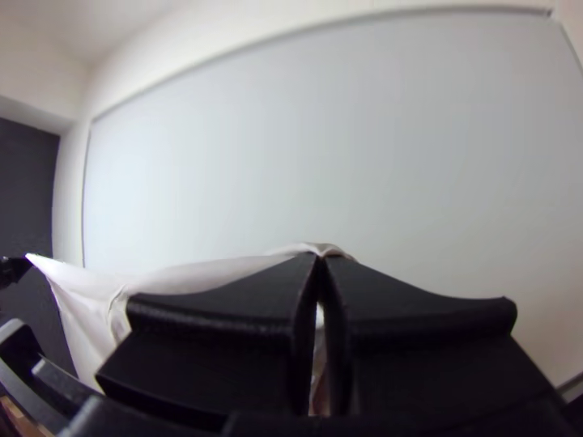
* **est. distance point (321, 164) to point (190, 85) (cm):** 53
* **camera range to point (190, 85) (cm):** 78
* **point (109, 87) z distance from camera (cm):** 102
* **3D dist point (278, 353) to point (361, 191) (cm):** 56
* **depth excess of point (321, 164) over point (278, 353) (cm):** 57
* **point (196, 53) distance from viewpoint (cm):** 79
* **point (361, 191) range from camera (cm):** 57
